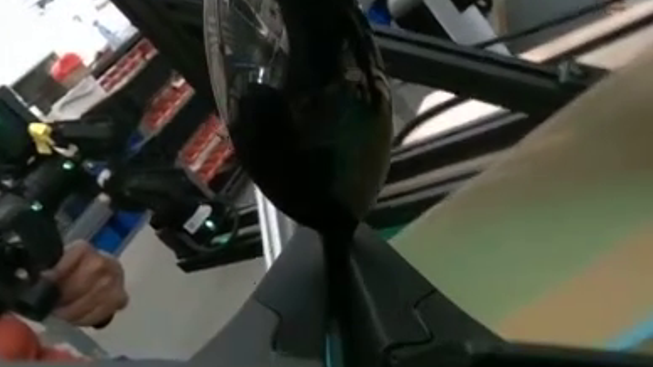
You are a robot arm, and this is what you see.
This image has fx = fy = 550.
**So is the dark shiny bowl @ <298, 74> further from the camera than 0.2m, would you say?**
nope

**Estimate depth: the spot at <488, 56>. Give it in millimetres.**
approximately 292mm

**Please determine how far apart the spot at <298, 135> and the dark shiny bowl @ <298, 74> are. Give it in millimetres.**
approximately 10mm

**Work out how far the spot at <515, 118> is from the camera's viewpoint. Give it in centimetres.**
approximately 36.6cm

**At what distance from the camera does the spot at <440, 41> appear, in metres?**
approximately 0.298m

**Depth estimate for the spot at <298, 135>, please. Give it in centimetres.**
approximately 8.8cm

